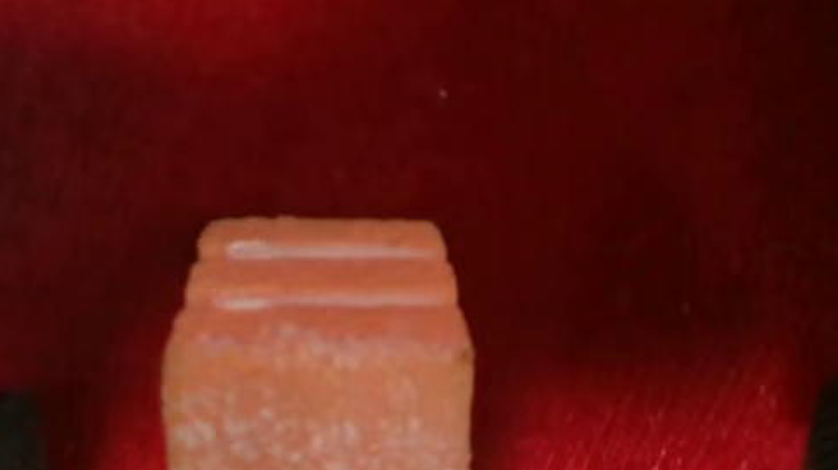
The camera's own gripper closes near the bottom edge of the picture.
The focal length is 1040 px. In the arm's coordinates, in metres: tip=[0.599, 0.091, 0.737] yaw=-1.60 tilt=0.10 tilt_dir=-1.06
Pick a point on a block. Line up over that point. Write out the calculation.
Block: pixel (318, 368)
Going straight down, the gripper lands at: (419, 453)
Error right in the picture: about -0.012 m
Error up in the picture: about 0.024 m
Picture right, in the arm's axes = (cos(yaw), sin(yaw)) = (cos(-1.60), sin(-1.60)) = (-0.029, -1.000)
Picture up, in the arm's axes = (-sin(yaw), cos(yaw)) = (1.000, -0.029)
Move = error right * picture right + error up * picture up = -0.012 * (-0.029, -1.000) + 0.024 * (1.000, -0.029) = (0.024, 0.011) m
Target = tip + move = (0.599, 0.091) + (0.024, 0.011) = (0.623, 0.102) m
Distance to move = sqrt(0.024^2 + 0.011^2) = 0.026 m
Lined up before the move (within 0.02 m)? 0.026 >= 0.02, so no
